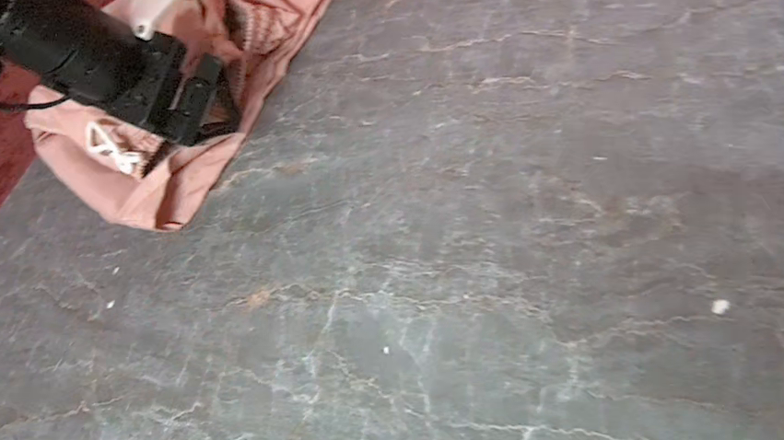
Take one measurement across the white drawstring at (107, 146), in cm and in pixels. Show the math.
Real span ≈ 6.0 cm
Opposite edges: (86, 126), (136, 173)
Span in the image = √((136 − 86)² + (173 − 126)²) = 69 px
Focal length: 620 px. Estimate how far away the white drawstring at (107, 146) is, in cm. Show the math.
Distance = focal length × real span / span in the image = 620 × 6.0 / 69 = 53.9 cm
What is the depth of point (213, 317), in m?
0.435
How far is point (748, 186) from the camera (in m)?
0.313
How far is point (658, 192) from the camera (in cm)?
33.2
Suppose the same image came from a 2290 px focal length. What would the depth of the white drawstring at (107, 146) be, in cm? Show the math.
Distance = focal length × real span / span in the image = 2290 × 6.0 / 69 = 199.1 cm
